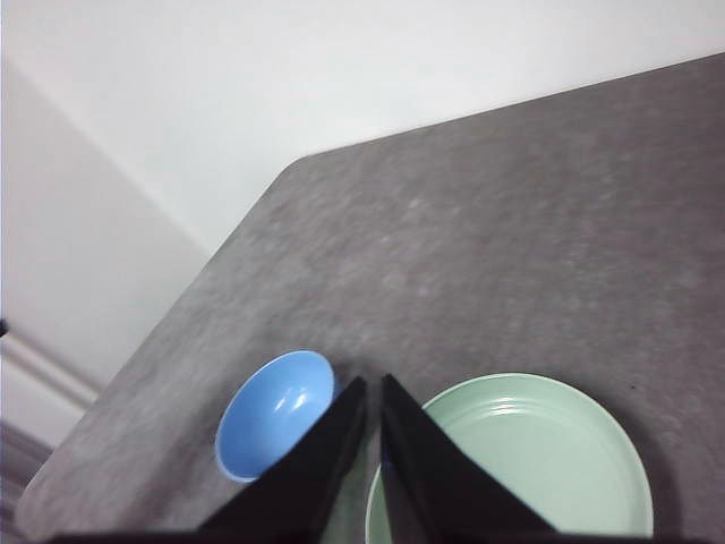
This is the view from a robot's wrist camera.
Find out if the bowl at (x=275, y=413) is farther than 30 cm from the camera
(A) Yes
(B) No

A

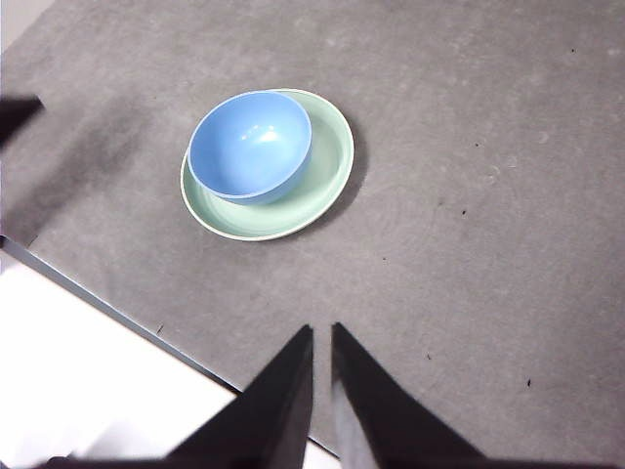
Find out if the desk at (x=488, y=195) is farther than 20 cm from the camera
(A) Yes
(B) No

A

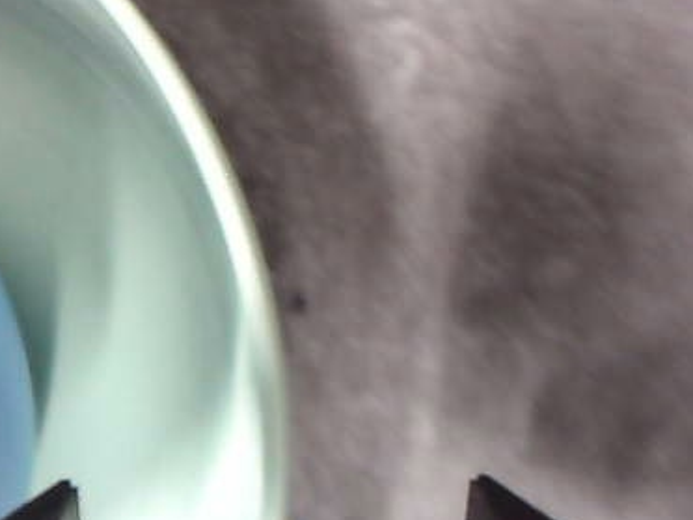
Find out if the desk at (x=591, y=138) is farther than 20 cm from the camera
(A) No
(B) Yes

A

